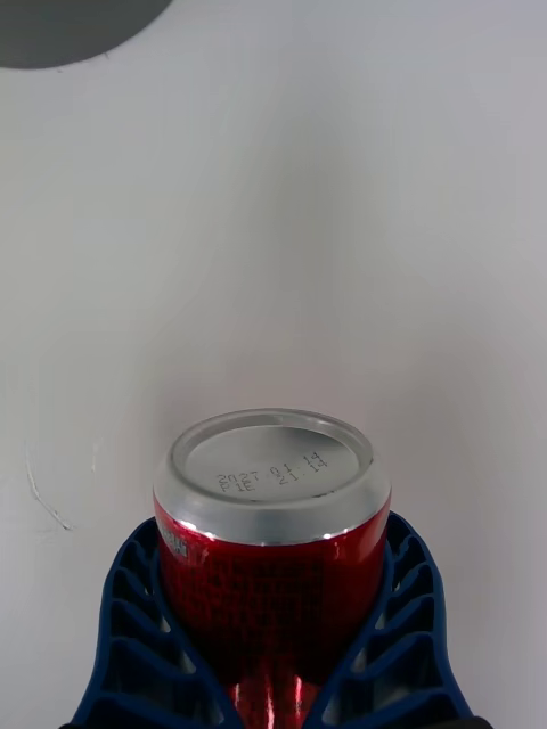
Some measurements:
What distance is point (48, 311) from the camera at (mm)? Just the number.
181
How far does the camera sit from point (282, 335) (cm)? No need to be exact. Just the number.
18
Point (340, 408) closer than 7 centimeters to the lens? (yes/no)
No
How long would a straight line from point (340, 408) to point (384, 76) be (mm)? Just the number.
132
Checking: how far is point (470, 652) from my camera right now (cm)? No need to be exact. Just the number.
17
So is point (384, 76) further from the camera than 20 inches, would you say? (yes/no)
No
